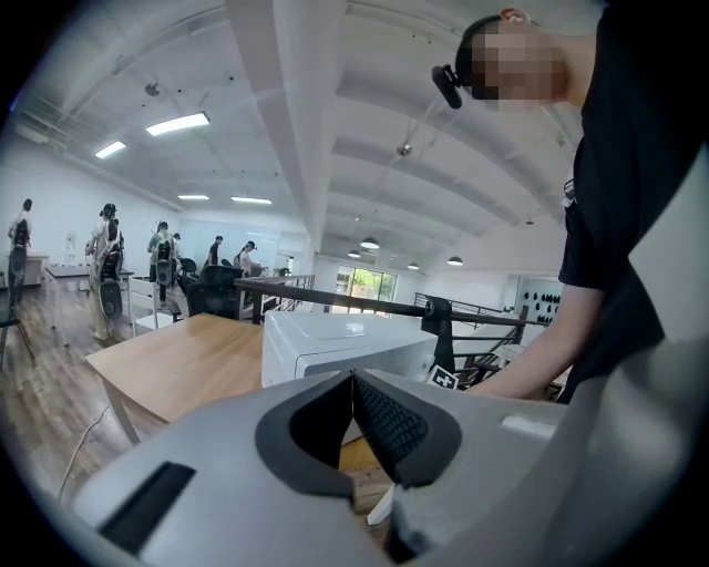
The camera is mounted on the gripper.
what depth is pixel x=308, y=346 at -> approx. 0.29 metres
For pixel x=389, y=218 and the microwave at x=343, y=339, whose distance to the camera is larger? -> pixel x=389, y=218
What's the distance to pixel x=338, y=156 from the camera position? -> approx. 3.13 metres
Taking 9.9 metres as the threshold, is pixel x=387, y=207 beyond it from the camera? -> no
